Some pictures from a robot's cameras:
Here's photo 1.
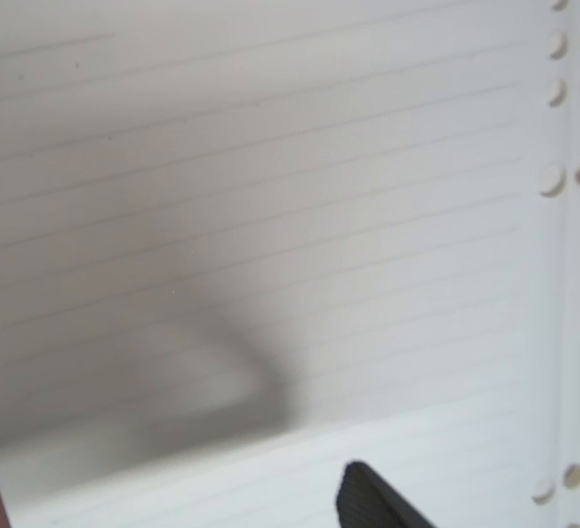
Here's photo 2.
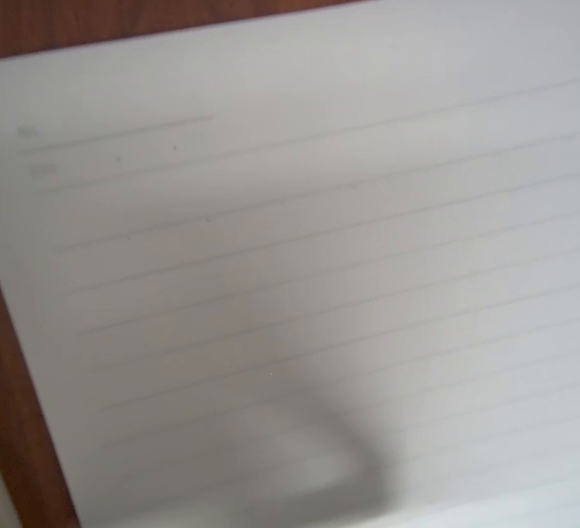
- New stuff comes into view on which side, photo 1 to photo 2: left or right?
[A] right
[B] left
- [B] left
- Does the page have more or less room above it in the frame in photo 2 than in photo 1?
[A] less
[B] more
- [B] more
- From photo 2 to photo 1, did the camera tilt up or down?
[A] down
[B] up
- [A] down
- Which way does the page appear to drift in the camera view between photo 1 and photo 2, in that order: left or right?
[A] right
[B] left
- [A] right
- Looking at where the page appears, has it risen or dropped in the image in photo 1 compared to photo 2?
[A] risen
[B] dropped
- [A] risen
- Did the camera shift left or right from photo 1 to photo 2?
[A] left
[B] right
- [A] left
